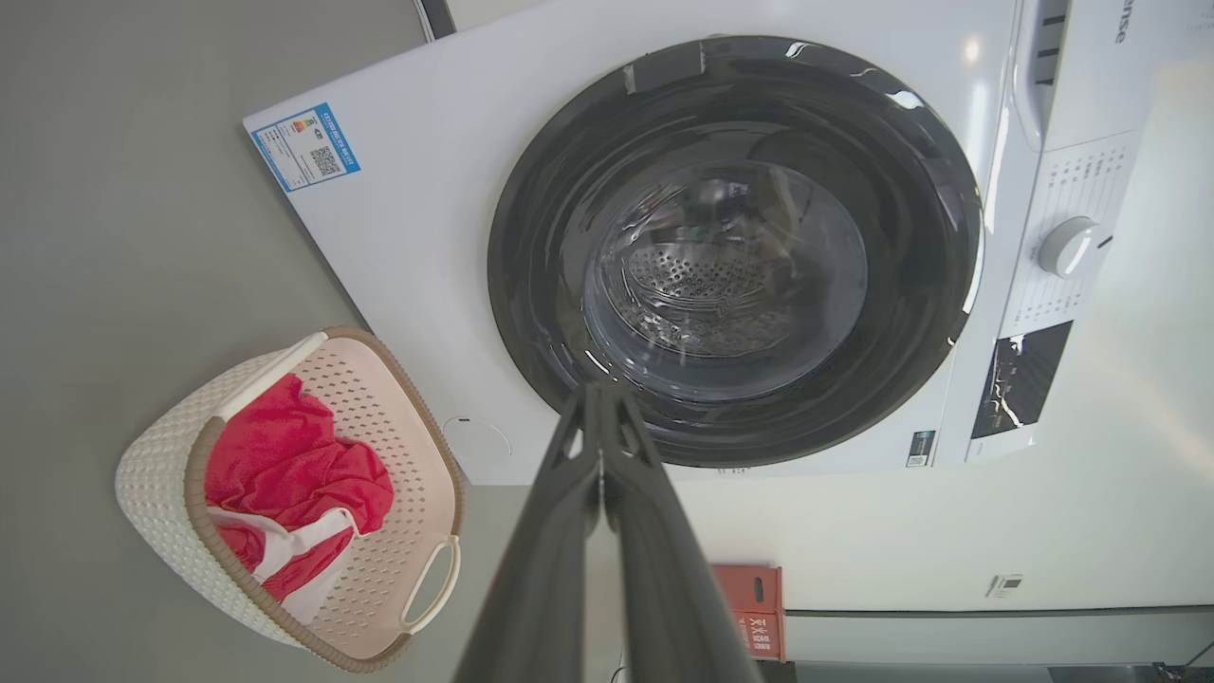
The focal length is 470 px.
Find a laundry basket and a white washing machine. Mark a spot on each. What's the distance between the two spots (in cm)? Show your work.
Laundry basket: pixel (360, 632), depth: about 48.0 cm
White washing machine: pixel (747, 207), depth: about 50.8 cm
Offset in the image plane: about 60.9 cm
Depth offset = 50.8 - 48.0 = 2.8 cm
Total distance = sqrt(offset in the image plane^2 + depth offset^2) = sqrt(60.9^2 + 2.8^2) = 61.0 cm
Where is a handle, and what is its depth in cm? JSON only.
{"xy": [411, 627], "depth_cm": 48.9}
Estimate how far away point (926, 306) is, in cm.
48.1
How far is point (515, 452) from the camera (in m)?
0.762
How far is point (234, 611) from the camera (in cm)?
41.0
